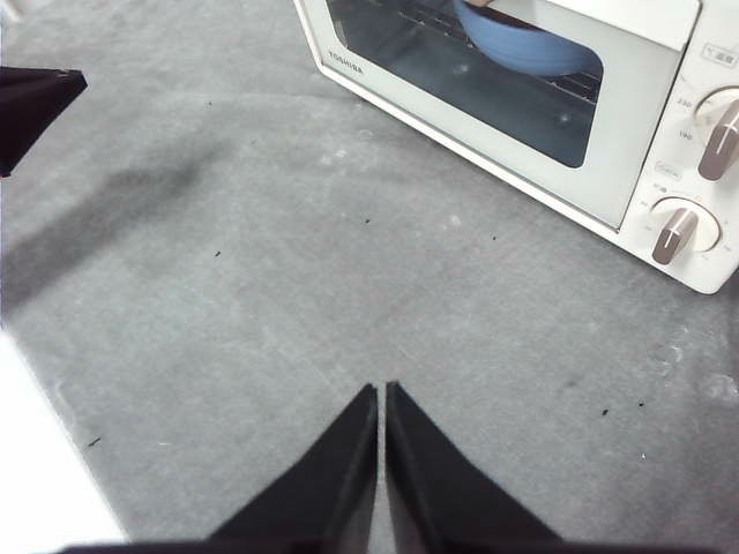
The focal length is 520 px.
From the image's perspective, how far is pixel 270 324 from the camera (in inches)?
14.83

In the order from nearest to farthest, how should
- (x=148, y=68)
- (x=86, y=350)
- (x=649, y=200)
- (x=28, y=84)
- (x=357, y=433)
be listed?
(x=357, y=433) → (x=649, y=200) → (x=28, y=84) → (x=86, y=350) → (x=148, y=68)

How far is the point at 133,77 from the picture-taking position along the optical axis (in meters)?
0.550

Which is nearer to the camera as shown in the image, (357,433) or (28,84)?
(357,433)

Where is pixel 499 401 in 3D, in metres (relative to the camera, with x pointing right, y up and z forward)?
(0.075, -0.078, 0.324)

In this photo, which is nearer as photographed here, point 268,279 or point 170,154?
point 268,279

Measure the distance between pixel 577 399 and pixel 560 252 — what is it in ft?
0.349

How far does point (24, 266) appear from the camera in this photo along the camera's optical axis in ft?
1.441

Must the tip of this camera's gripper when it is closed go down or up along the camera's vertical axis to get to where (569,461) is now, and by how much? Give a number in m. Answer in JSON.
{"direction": "down", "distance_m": 0.077}

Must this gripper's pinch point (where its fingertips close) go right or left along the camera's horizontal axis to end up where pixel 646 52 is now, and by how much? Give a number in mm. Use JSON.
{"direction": "right", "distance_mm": 113}

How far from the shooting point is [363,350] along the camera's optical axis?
356 mm

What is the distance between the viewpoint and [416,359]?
13.65 inches

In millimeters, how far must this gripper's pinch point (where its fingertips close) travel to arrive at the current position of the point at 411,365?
225

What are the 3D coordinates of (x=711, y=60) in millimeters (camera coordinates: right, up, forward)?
(130, 84, 203)

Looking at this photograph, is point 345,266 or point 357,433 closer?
point 357,433

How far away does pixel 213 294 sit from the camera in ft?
1.302

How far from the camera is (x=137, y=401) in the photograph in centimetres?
36.1

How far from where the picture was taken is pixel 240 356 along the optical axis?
0.368 m

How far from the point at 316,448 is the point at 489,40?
0.271 m

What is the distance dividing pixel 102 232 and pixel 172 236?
6.6 cm

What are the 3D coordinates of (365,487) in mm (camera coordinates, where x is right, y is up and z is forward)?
(-2, -40, 98)

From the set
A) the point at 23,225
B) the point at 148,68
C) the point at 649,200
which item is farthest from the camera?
the point at 148,68

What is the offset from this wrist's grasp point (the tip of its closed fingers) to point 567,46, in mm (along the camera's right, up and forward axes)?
(91, 142, 133)

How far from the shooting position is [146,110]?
0.519m

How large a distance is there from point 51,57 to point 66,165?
19.2cm

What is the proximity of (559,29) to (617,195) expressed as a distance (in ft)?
0.340

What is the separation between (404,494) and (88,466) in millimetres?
329
